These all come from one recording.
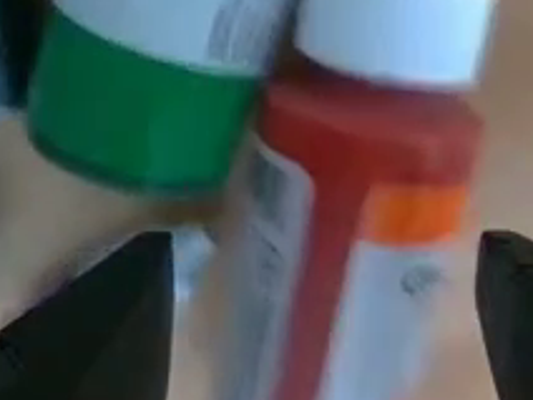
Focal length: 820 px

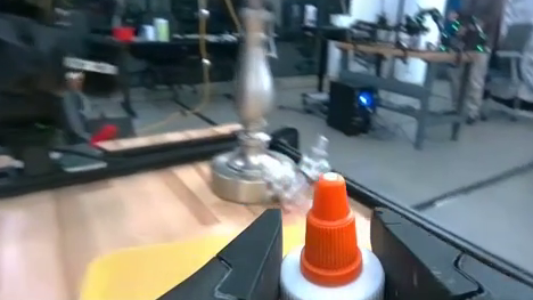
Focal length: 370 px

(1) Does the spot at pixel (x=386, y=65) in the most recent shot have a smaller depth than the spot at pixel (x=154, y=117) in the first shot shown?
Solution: Nope.
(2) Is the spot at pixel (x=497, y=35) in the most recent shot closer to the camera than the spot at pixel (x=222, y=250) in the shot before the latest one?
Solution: Nope.
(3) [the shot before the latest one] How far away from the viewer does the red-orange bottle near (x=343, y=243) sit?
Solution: 118 millimeters.
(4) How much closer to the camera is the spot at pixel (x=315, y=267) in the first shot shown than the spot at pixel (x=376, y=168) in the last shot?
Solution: 2705 millimeters.
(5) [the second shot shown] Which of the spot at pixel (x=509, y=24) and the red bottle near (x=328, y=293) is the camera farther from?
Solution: The spot at pixel (x=509, y=24).
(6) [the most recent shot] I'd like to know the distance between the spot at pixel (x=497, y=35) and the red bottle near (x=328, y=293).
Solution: 5201 millimeters.
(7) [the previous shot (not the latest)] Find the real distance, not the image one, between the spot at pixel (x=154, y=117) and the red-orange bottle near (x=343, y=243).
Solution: 32 millimeters.
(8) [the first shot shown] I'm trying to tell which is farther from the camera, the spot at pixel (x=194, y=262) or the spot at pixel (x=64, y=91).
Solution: The spot at pixel (x=194, y=262).
